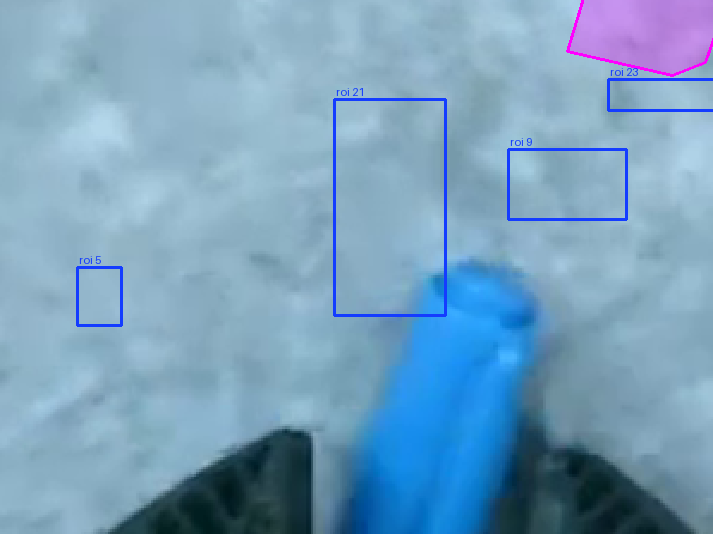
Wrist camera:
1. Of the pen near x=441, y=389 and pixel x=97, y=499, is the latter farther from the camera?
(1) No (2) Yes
2
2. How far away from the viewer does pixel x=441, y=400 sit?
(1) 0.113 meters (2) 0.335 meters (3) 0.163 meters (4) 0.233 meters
1
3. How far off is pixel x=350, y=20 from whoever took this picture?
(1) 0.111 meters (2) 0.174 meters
1
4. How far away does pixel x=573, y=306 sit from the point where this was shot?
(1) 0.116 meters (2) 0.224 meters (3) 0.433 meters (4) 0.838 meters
1
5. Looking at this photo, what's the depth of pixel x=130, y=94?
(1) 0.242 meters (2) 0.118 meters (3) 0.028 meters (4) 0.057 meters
2
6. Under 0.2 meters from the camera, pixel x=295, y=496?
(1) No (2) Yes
2
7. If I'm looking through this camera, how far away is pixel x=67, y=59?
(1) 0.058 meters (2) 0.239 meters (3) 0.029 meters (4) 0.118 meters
4
